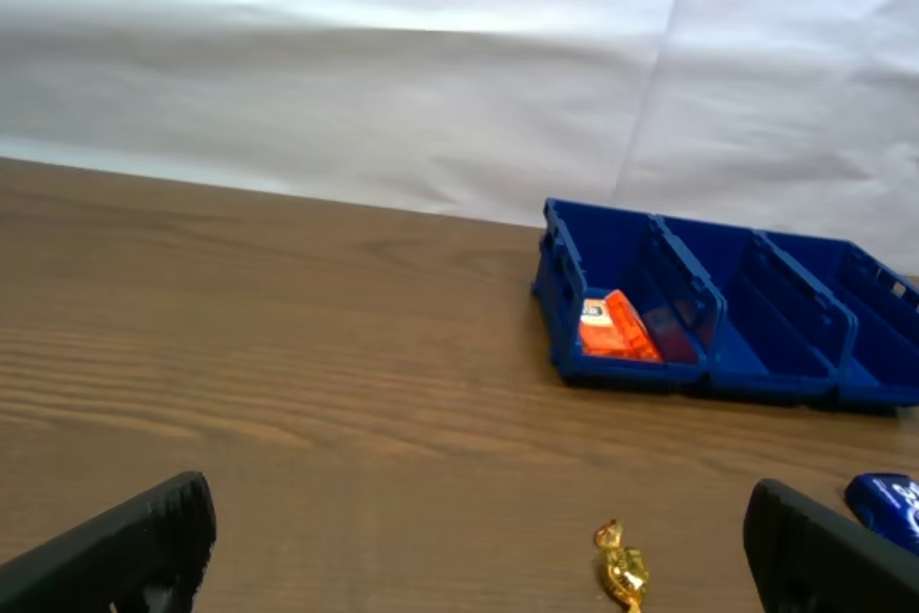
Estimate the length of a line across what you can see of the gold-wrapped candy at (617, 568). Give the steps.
True size ~ 2.2 cm
Edges: (602, 574), (642, 560)
Size in the image = sqrt((642 - 602)**2 + (574 - 560)**2) = 42 px
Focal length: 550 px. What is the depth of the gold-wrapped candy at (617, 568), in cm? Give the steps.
Depth = focal length * true size / size in the image = 550 * 2.2 / 42 = 28.8 cm
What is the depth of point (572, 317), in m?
0.38
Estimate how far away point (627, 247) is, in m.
0.49
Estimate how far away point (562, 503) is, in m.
0.31
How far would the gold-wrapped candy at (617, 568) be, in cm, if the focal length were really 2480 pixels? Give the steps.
Depth = focal length * true size / size in the image = 2480 * 2.2 / 42 = 129.9 cm
